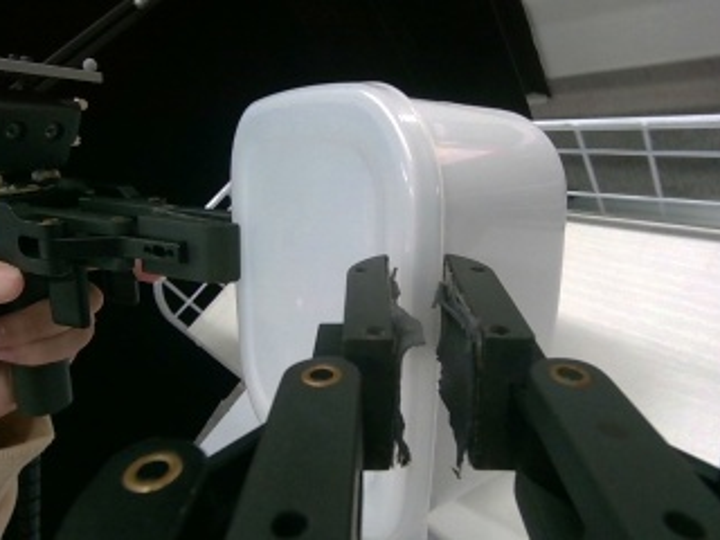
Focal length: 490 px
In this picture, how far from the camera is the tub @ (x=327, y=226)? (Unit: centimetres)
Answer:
Around 16.1 cm.
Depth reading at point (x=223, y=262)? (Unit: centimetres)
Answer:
Around 19.4 cm.
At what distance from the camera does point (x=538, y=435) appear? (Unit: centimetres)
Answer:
Around 6.6 cm.
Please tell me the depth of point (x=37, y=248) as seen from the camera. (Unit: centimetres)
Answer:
Around 18.5 cm.
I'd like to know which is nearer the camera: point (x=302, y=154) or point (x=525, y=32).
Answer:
Point (x=302, y=154).
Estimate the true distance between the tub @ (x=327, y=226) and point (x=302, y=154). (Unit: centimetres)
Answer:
Around 2.6 cm.
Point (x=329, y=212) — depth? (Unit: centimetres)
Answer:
Around 15.8 cm.
